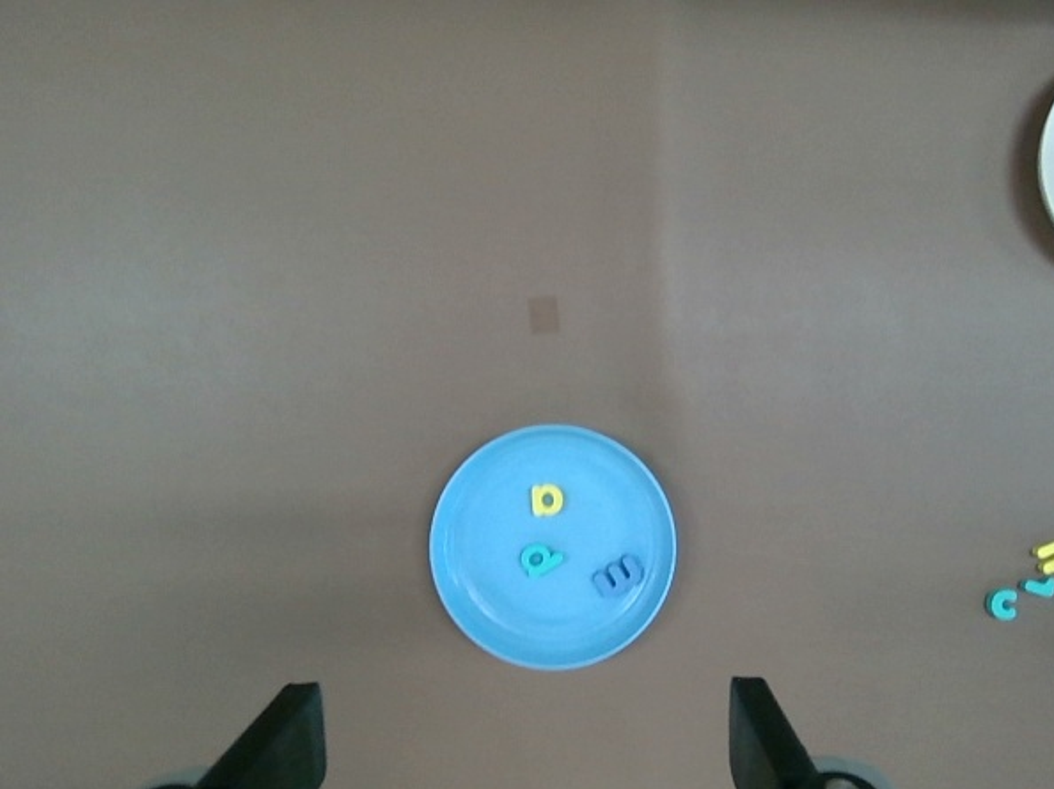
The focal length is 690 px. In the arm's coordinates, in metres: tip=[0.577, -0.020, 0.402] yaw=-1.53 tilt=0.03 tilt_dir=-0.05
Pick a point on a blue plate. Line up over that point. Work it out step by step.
Blue plate: at (554, 575)
Spot straight below the gripper: (560, 479)
Gap right in the picture: about -0.007 m
Gap up in the picture: about -0.080 m
Picture right, in the arm's axes = (cos(yaw), sin(yaw)) = (cos(-1.53), sin(-1.53)) = (0.041, -0.999)
Picture up, in the arm's axes = (-sin(yaw), cos(yaw)) = (0.999, 0.041)
Move = gap right * picture right + gap up * picture up = -0.007 * (0.041, -0.999) + (-0.080) * (0.999, 0.041) = (-0.080, 0.004) m
New position = tip + move = (0.577, -0.020) + (-0.080, 0.004) = (0.497, -0.016) m
Distance to move = sqrt((-0.080)^2 + 0.004^2) = 0.080 m
Already lined up (within 0.02 m)? 0.080 >= 0.02, so no
